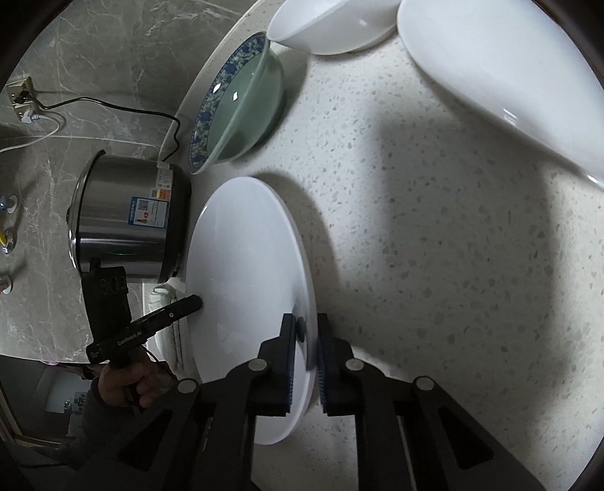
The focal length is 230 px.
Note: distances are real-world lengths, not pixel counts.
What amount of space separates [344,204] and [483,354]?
0.10 metres

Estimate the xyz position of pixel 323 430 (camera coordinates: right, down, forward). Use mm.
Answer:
(13, 107, 116)

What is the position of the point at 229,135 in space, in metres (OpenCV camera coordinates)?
(-0.046, -0.080, 0.127)

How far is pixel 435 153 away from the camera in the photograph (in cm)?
8.2

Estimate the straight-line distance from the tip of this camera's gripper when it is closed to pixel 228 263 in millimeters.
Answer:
97

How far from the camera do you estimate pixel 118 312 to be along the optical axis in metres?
0.20

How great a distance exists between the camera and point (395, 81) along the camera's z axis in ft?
0.30

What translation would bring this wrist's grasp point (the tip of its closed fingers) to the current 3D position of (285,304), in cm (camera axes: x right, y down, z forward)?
(-1.1, -1.0, 1.0)

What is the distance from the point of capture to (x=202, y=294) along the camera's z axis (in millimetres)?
235

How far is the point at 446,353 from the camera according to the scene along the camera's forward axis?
7.6 cm

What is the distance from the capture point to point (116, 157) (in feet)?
0.81

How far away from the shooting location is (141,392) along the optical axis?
0.18 meters

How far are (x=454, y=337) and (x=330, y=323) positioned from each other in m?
0.07

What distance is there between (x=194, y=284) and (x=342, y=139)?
215 mm

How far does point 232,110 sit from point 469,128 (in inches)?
8.20

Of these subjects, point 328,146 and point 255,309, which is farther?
point 255,309

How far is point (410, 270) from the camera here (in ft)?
0.30

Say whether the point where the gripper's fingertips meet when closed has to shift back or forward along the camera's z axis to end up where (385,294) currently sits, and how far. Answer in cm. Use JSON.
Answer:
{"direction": "back", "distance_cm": 2.9}

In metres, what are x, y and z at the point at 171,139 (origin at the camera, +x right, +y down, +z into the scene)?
(-0.295, -0.272, 0.406)

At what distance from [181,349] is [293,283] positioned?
1.075ft

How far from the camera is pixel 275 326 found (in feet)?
0.48

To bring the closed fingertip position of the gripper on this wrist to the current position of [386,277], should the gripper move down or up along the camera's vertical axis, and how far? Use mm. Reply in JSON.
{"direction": "up", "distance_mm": 29}

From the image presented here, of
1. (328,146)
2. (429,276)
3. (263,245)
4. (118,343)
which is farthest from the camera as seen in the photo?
(118,343)

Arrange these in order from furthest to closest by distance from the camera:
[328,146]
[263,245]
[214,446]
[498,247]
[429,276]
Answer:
[263,245] → [328,146] → [429,276] → [498,247] → [214,446]

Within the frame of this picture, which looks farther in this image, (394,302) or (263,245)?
(263,245)

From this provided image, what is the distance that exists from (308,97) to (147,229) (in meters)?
0.27

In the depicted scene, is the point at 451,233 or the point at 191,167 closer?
the point at 451,233
